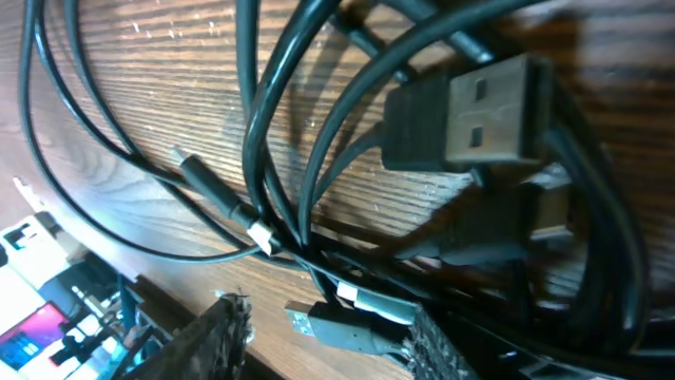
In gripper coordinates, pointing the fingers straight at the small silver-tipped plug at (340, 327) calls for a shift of 0.1in right and 1.1in down.
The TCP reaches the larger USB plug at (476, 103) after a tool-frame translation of 0.9in right, 2.4in up and 0.6in back.
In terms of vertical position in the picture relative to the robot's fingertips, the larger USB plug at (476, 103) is further up.
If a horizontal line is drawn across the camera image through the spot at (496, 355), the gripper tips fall above it.
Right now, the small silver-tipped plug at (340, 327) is 1.4in from the gripper tips.
